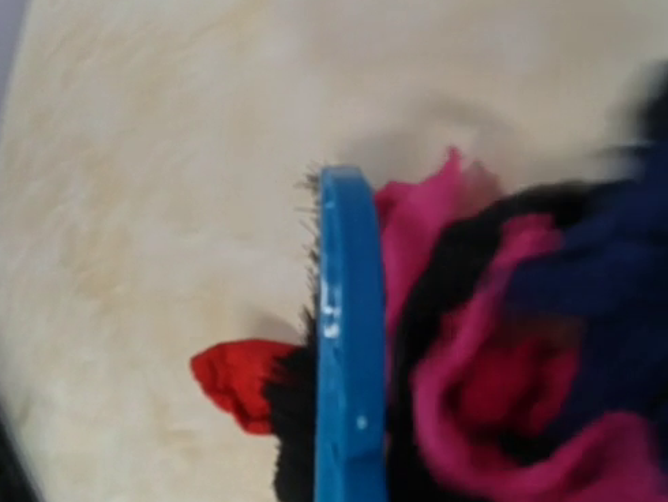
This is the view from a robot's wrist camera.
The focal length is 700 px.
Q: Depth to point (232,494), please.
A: About 221 millimeters
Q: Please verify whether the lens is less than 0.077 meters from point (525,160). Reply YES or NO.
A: NO
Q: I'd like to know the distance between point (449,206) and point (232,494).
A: About 127 millimeters
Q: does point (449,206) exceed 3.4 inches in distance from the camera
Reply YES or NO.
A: YES
